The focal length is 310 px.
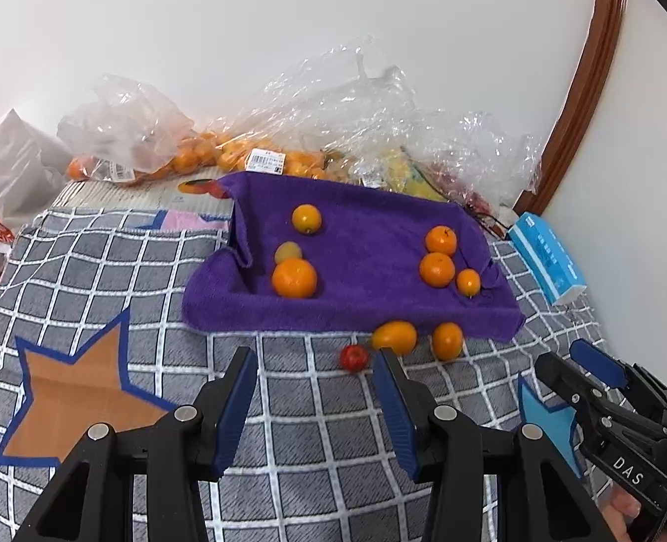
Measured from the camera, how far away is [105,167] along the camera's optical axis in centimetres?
30.1

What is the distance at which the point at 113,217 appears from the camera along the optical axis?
0.935 ft

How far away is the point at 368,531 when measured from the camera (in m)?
0.150

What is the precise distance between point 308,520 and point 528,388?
269 millimetres

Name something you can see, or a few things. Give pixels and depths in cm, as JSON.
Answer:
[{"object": "checked cloth", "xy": [121, 280], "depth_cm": 24.3}, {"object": "small red tomato", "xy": [353, 358], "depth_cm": 24.1}, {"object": "purple towel", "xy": [369, 290], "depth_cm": 31.6}]

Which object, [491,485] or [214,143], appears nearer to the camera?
[491,485]

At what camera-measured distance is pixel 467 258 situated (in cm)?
39.0

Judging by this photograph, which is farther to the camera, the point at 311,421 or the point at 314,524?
the point at 311,421

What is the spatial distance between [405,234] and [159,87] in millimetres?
451

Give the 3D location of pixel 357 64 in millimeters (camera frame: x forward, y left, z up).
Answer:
(341, -36, 276)

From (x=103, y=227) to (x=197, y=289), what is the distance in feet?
0.550

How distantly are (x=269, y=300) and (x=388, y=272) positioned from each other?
0.157 metres

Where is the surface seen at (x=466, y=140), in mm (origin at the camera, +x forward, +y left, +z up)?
(379, -192, 186)

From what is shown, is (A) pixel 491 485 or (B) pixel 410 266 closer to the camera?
(A) pixel 491 485

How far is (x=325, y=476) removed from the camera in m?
0.175

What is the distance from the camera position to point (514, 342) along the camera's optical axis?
12.57 inches

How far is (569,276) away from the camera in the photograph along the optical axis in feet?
1.197

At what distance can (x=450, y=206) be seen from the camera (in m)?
0.439
